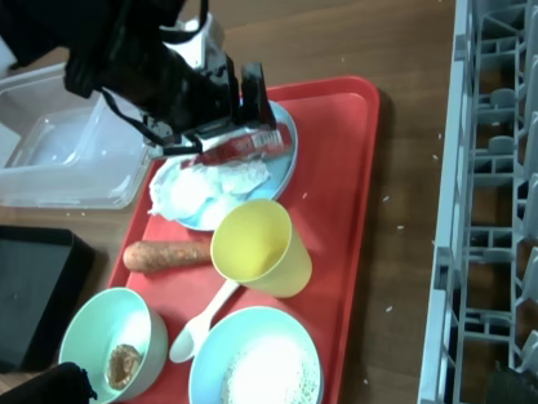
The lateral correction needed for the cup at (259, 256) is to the left.
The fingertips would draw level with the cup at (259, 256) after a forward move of 11 in.
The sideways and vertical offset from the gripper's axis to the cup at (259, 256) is 1 in left and 5 in down.
